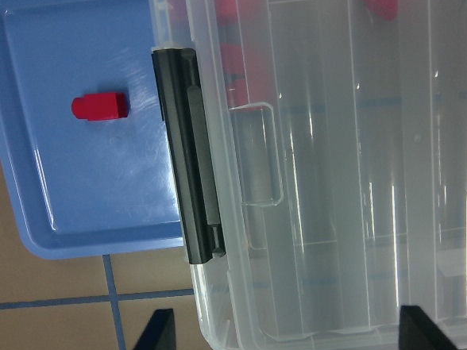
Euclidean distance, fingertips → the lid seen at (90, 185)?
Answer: approx. 0.397 m
